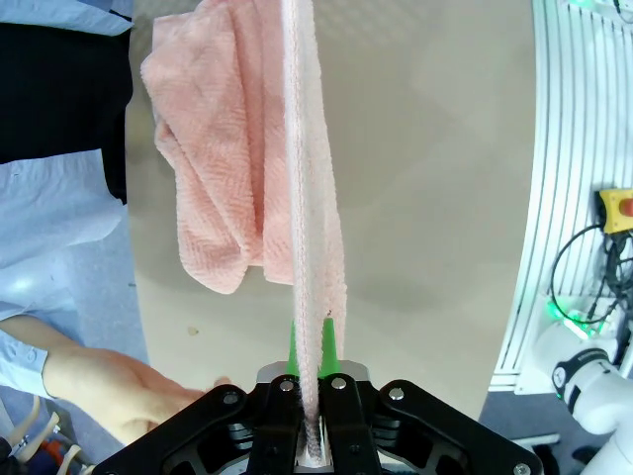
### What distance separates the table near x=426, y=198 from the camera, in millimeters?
about 453 millimeters

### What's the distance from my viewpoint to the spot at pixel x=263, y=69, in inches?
about 17 inches

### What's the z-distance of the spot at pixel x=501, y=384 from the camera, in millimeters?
about 674 millimeters

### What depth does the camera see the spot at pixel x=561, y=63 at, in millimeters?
about 491 millimeters

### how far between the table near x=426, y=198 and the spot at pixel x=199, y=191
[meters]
about 0.30 meters

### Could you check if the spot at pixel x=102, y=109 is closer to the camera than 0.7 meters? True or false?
true

